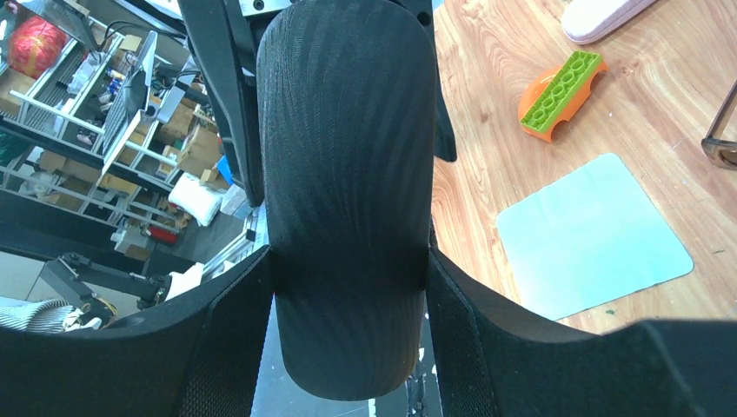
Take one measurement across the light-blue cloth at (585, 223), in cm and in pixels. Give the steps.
Real span ≈ 13.1 cm
Edge pixels: (568, 174), (613, 299)
Apparent span = sqrt((613 - 568)^2 + (299 - 174)^2) = 133 px
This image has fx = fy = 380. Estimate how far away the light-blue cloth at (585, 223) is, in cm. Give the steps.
Distance from the camera = focal length * real span / apparent span = 380 * 13.1 / 133 = 37.4 cm
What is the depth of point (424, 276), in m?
0.141
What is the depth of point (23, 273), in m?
3.129
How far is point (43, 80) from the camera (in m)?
3.022
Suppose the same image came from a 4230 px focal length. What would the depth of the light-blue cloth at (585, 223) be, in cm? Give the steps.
Distance from the camera = focal length * real span / apparent span = 4230 * 13.1 / 133 = 416.6 cm
